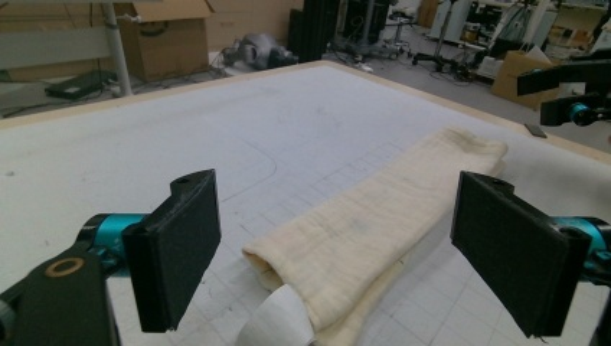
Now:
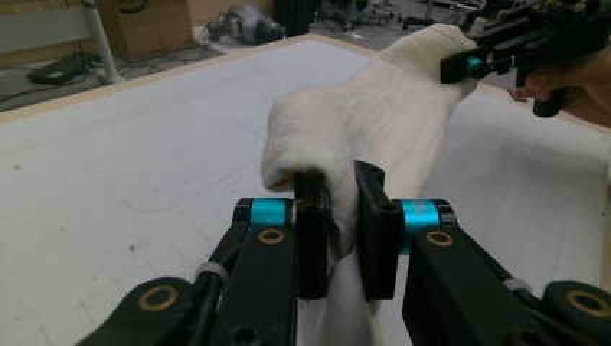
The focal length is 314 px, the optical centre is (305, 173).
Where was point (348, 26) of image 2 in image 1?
[359, 59]
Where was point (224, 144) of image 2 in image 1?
[230, 163]
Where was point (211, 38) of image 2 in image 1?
[225, 63]
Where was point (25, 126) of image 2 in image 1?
[27, 132]
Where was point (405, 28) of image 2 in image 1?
[415, 63]
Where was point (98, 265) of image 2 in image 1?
hidden
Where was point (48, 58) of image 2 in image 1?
[67, 74]
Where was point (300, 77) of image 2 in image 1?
[313, 100]
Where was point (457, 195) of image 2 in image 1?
hidden
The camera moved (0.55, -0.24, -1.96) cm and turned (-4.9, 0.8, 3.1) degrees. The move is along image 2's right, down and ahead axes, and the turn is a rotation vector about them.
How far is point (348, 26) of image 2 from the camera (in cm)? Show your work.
Same point in image 1: (359, 59)
Lens distortion: small
With the camera's turn undone = (359, 59) rotated by (4.9, -0.8, -3.1) degrees = (349, 25)
Shift in x = 349 − 348 = 1 px, too small to triangulate
Depth by eye ≈ 322.3 cm
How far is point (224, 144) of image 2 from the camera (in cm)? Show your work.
Same point in image 1: (230, 163)
Lens distortion: small
With the camera's turn undone = (230, 163) rotated by (4.9, -0.8, -3.1) degrees = (224, 140)
Shift in y = 140 − 144 = -4 px, too small to triangulate
Depth by eye ≈ 32.0 cm
